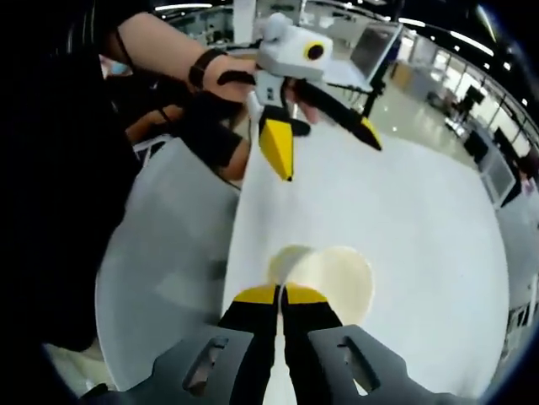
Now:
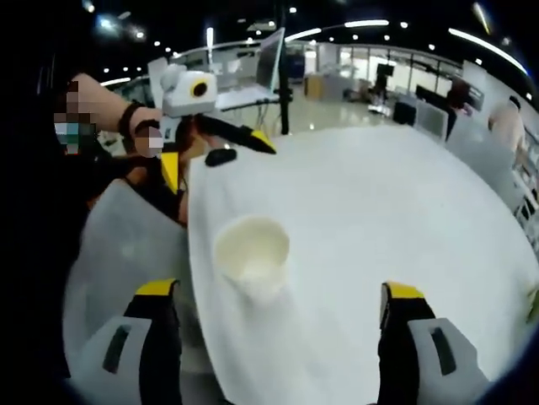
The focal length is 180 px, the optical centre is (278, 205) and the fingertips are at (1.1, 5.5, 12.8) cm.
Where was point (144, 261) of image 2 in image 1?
[188, 226]
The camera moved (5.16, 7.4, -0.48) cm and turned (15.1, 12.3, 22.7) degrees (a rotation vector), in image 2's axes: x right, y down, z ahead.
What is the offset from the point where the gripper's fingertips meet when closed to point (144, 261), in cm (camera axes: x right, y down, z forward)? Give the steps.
Same point in image 1: (188, 226)
Lens distortion: too large to triangulate
Estimated depth ≈ 20.8 cm
Right of the camera ≈ -20.7 cm
Down from the camera ≈ 8.6 cm
From the fingertips = (right, down, depth) − fingertips = (-20.7, 8.6, 20.8) − (1.1, 5.5, 12.8) = (-21.8, 3.1, 8.0) cm
Would the fingertips close on that exact spot? no
